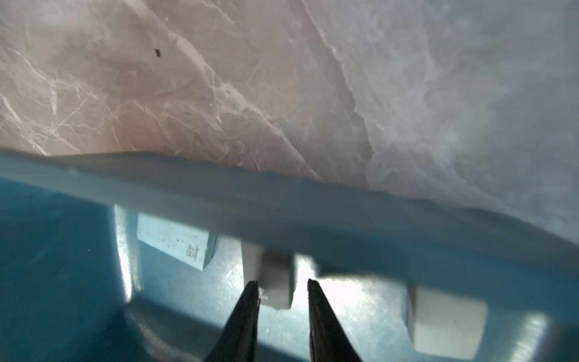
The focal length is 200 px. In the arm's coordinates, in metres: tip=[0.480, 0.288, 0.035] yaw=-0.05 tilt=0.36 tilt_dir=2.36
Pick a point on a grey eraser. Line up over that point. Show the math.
Grey eraser: pixel (275, 278)
Where the gripper would land: (285, 289)
Error right in the image ≈ -0.005 m
Error up in the image ≈ 0.005 m
Image right, in the arm's axes = (cos(yaw), sin(yaw)) = (cos(-0.05), sin(-0.05)) = (0.999, -0.050)
Image up, in the arm's axes = (-sin(yaw), cos(yaw)) = (0.050, 0.999)
Move = error right × image right + error up × image up = -0.005 × (0.999, -0.050) + 0.005 × (0.050, 0.999) = (-0.005, 0.005) m
New position = tip + move = (0.480, 0.288) + (-0.005, 0.005) = (0.475, 0.293) m
Distance to move = √((-0.005)² + 0.005²) = 0.007 m
Lined up before the move (within 0.02 m)? 0.007 < 0.02, so yes
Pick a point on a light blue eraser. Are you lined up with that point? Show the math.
Light blue eraser: pixel (175, 242)
Where the gripper would land: (285, 289)
Error right in the image ≈ -0.061 m
Error up in the image ≈ 0.014 m
Image right, in the arm's axes = (cos(yaw), sin(yaw)) = (cos(-0.05), sin(-0.05)) = (0.999, -0.050)
Image up, in the arm's axes = (-sin(yaw), cos(yaw)) = (0.050, 0.999)
Move = error right × image right + error up × image up = -0.061 × (0.999, -0.050) + 0.014 × (0.050, 0.999) = (-0.060, 0.017) m
New position = tip + move = (0.480, 0.288) + (-0.060, 0.017) = (0.420, 0.305) m
Distance to move = √((-0.060)² + 0.017²) = 0.062 m
Lined up (within 0.02 m)? 0.062 ≥ 0.02, so no
